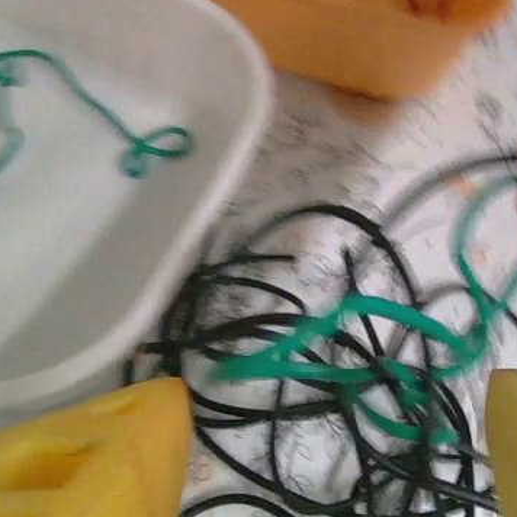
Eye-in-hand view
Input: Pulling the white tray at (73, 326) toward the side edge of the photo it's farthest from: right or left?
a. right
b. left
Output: a. right
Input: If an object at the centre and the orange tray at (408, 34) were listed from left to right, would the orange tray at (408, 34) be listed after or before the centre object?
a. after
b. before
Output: a. after
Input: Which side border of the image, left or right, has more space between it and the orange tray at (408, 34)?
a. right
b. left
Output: b. left
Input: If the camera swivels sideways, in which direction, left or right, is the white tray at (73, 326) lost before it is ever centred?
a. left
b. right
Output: b. right
